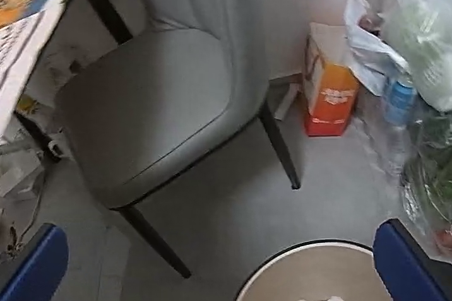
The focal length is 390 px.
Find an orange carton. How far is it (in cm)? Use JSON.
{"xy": [329, 82], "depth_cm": 98.5}
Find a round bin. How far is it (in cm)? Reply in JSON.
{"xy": [315, 271], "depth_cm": 54.1}
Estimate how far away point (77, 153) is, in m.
0.743
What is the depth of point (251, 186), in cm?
109.8
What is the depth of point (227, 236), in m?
1.013
